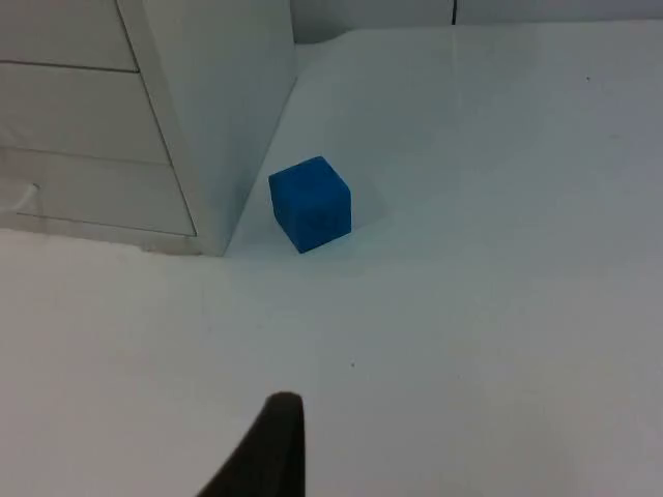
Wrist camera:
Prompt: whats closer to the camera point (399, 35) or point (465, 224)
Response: point (465, 224)

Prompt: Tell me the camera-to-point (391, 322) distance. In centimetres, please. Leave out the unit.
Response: 46.7

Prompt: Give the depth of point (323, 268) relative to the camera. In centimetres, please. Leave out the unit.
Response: 50.5

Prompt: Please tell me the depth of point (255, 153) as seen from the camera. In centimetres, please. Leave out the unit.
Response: 56.8

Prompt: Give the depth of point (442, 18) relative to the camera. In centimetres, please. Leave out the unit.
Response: 75.6

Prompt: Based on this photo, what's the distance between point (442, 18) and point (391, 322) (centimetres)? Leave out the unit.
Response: 45.2

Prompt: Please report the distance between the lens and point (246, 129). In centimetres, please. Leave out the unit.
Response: 53.5

